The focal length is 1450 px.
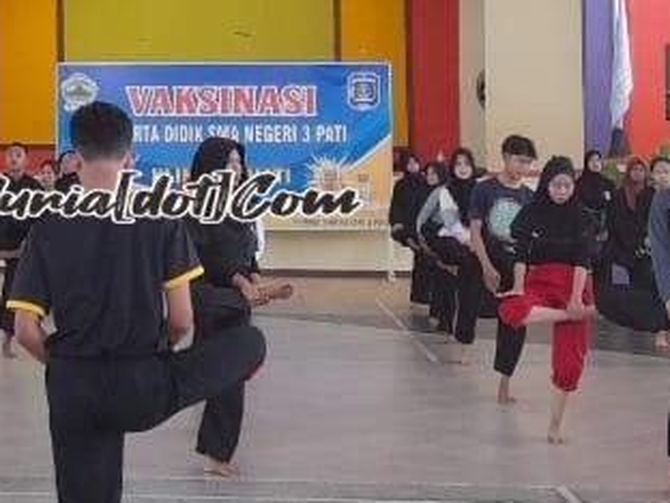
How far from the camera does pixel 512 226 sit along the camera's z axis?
351 inches

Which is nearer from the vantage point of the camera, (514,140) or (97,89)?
(514,140)

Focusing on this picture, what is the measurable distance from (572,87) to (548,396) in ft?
36.5

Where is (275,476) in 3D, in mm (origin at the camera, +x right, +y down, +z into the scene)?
(-285, 1056, 6949)

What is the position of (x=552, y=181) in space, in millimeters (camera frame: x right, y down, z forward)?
(1147, -382, 8217)

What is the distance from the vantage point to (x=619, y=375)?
1089 cm

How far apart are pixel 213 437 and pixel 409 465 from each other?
1.07m

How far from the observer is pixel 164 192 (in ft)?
13.0

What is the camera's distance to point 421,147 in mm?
22963

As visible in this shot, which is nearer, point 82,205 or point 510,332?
point 82,205

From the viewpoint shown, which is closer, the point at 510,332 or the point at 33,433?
the point at 33,433

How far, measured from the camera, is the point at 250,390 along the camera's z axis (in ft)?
32.3

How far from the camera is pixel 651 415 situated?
9063 millimetres

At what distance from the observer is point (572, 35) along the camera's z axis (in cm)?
2041

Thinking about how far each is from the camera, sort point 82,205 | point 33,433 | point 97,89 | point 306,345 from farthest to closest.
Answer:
point 97,89 > point 306,345 > point 33,433 > point 82,205

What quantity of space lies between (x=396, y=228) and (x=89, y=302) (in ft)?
34.5

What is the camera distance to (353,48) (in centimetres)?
2301

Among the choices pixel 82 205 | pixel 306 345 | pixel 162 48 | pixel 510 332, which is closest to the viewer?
pixel 82 205

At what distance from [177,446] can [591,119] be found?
1284 centimetres

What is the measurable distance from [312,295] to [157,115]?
3.17 metres

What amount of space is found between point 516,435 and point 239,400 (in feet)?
6.62

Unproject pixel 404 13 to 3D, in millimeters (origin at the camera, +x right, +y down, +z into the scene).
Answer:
(1042, -3674, 22971)

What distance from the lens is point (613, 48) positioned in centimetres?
1934
